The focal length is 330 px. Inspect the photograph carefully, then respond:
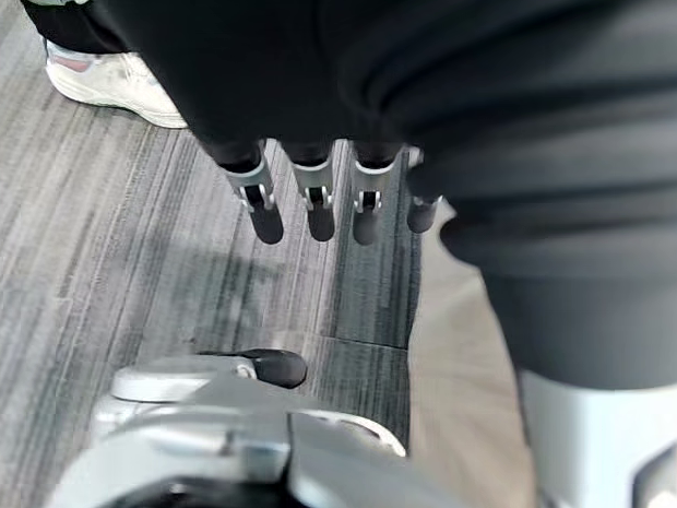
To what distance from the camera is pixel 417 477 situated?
0.11 m

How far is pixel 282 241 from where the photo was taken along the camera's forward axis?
598 millimetres

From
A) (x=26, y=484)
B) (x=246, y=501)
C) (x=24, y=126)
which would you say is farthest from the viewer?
(x=24, y=126)

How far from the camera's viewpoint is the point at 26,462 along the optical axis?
17.42 inches

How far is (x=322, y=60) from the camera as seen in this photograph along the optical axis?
6.3 centimetres

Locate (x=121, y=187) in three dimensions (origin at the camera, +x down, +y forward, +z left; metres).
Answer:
(-0.111, 0.564, 0.362)

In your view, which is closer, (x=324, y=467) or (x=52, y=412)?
(x=324, y=467)

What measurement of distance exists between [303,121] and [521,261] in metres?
0.06

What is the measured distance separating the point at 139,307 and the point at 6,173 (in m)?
0.30

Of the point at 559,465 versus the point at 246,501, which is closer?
the point at 559,465

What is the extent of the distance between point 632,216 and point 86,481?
0.16 metres

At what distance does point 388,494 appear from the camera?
3.81 inches

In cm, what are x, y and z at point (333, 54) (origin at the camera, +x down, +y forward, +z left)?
(-3.5, 6.0, 0.1)

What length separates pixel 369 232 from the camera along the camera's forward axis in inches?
7.65

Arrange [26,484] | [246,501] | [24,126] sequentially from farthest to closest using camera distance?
1. [24,126]
2. [26,484]
3. [246,501]

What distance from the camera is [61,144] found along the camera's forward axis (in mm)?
563

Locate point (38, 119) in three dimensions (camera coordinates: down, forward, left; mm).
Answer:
(-224, 566, 500)

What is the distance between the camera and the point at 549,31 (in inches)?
1.75

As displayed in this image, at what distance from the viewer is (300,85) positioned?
0.231 feet

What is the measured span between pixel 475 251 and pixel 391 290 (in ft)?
1.82

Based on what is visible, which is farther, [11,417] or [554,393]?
[11,417]

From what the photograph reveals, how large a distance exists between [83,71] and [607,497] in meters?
0.77

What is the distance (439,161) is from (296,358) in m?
0.52
